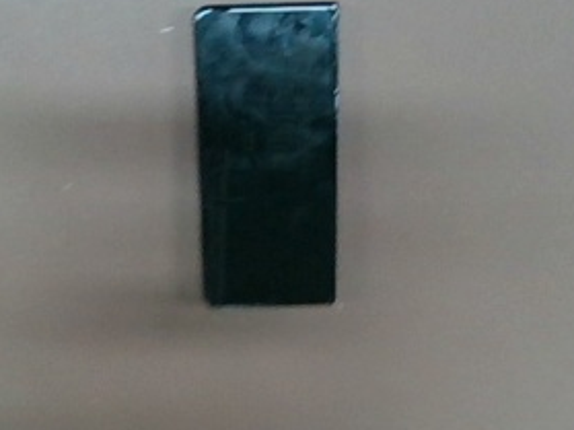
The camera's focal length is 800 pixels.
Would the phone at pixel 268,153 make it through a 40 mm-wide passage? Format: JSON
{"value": false}
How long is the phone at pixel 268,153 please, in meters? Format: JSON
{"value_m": 0.154}
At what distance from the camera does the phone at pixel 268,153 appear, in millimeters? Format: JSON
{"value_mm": 404}
